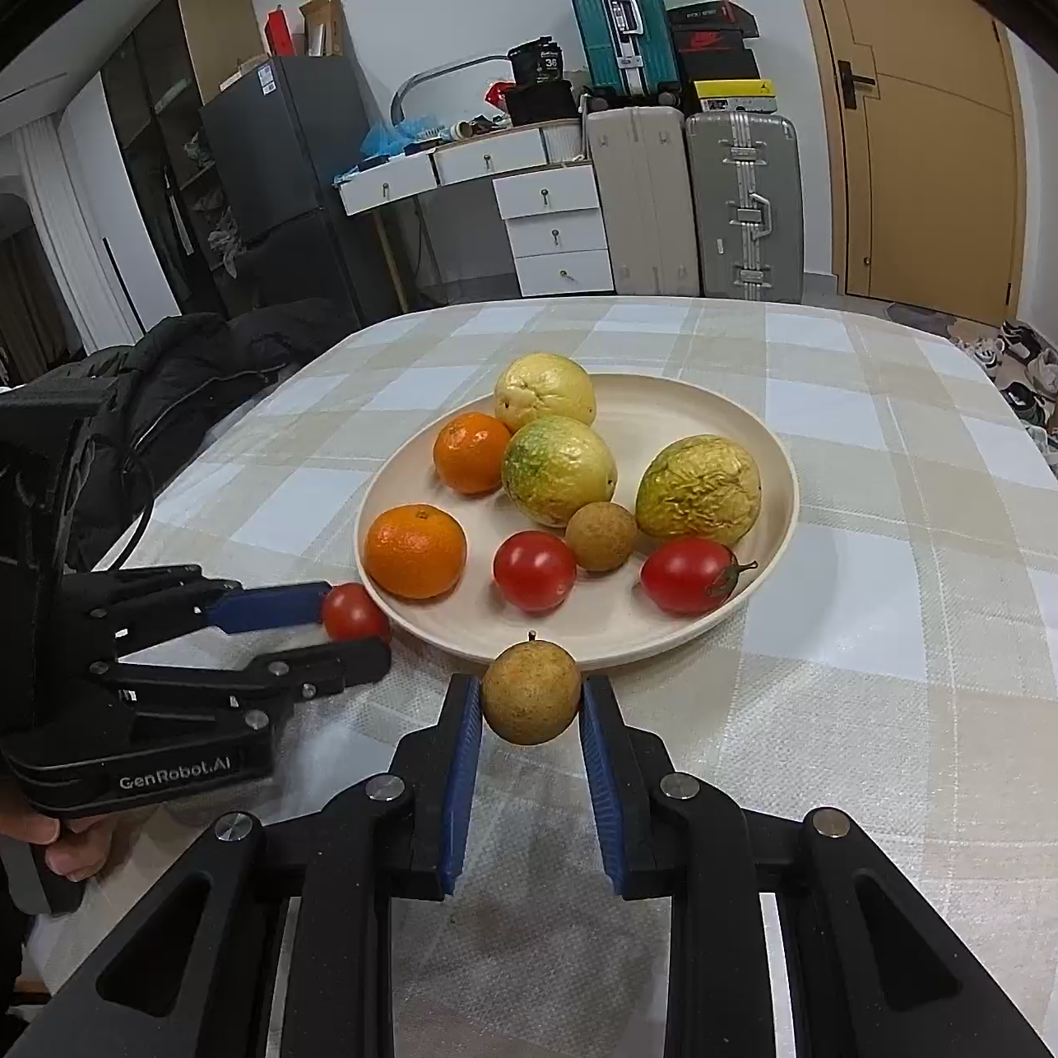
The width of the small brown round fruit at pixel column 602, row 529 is 2.6 cm.
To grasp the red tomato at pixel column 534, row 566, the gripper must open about 3.0 cm.
